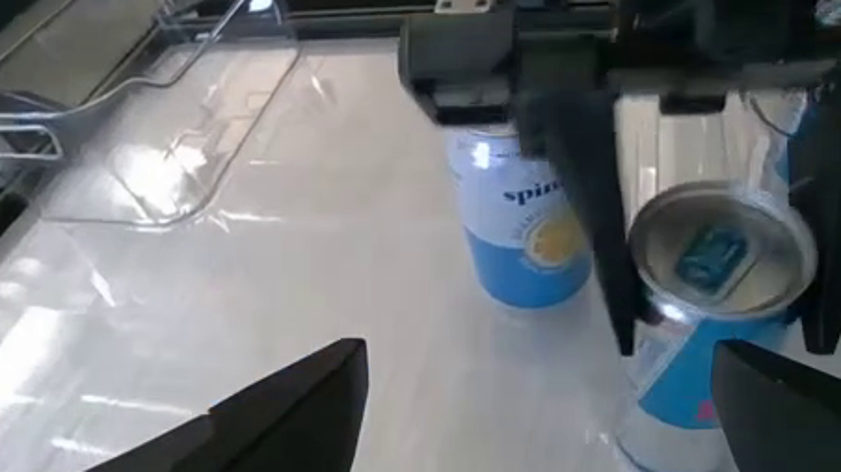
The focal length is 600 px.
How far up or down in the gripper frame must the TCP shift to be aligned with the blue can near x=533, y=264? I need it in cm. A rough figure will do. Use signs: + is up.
-5
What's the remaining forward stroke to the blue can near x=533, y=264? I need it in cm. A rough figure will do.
18
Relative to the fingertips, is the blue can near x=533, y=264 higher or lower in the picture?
higher
